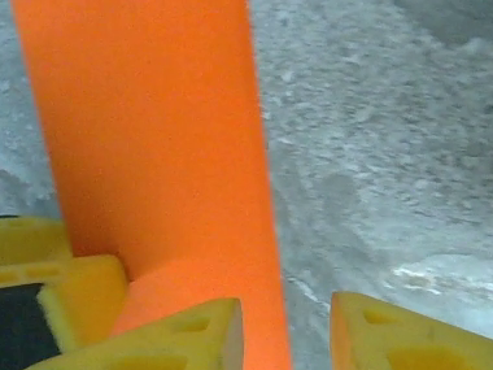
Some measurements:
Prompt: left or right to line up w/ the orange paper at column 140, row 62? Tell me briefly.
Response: Easy: left.

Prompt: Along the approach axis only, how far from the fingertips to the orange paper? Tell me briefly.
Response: 8.4 cm.

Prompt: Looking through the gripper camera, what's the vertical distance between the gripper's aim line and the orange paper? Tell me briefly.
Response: Should be 2.2 cm up.

